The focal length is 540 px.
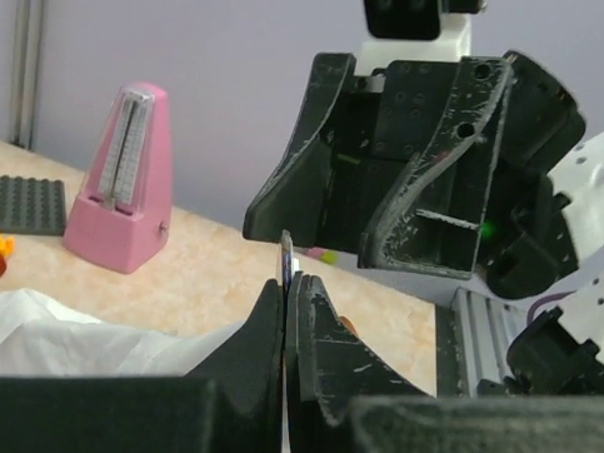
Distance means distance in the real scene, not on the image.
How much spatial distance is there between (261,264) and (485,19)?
425mm

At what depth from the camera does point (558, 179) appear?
14.53 inches

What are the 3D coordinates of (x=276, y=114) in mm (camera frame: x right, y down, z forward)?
(-36, -162, 782)

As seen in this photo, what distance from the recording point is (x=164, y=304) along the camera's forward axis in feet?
1.937

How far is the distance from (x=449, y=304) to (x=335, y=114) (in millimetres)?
626

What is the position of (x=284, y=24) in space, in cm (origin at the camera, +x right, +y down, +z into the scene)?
(-2.4, -27.5, 73.2)

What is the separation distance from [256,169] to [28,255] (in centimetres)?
34.7

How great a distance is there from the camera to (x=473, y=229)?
244mm

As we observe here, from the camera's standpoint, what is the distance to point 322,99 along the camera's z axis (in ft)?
0.878

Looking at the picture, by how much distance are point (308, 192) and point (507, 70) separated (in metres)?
0.104

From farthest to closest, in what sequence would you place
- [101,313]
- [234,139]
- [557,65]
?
[234,139], [557,65], [101,313]

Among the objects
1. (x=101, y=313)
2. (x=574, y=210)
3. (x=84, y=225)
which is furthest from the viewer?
(x=84, y=225)

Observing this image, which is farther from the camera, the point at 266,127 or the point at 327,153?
the point at 266,127

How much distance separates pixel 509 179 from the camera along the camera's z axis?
34.5 cm

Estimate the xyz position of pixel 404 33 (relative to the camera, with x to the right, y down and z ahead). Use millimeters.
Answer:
(54, -102, 284)

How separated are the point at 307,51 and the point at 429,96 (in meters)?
0.513

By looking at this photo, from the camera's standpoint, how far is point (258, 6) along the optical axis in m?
0.730

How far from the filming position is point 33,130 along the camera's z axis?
0.867 metres

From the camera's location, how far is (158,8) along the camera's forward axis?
0.756 m

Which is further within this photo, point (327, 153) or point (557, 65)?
point (557, 65)

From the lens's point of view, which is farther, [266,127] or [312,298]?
[266,127]

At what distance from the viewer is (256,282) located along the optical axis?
2.235 feet

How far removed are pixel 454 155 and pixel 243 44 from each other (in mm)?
590
